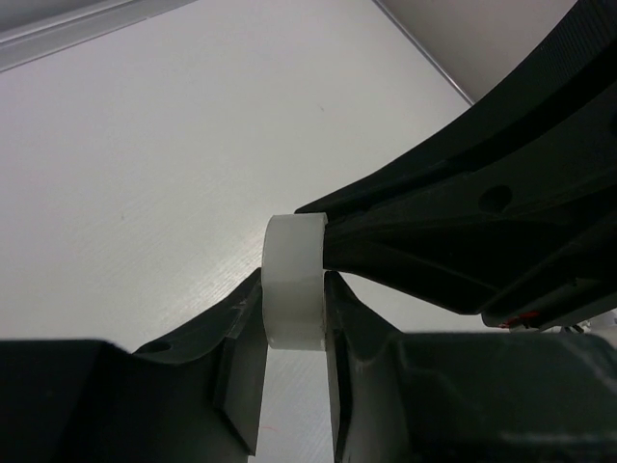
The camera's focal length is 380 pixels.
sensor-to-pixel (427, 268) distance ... 147 millimeters.
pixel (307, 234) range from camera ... 132 millimeters.
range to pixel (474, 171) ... 119 millimeters.
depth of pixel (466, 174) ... 117 millimeters.
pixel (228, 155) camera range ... 428 millimeters.
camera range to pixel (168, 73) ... 433 millimeters.
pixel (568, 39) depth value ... 101 millimeters.
